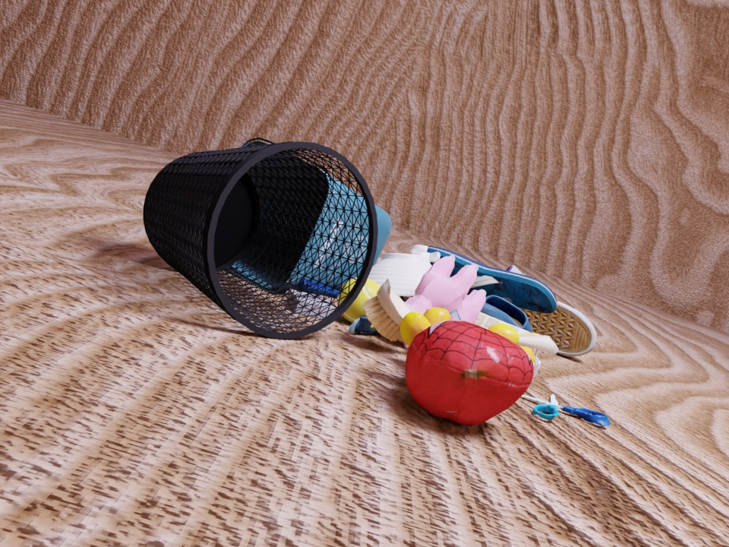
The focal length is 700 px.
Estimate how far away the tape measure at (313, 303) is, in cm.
94.5
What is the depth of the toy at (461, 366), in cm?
73.3
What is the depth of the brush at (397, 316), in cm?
88.6
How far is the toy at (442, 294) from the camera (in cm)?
96.4
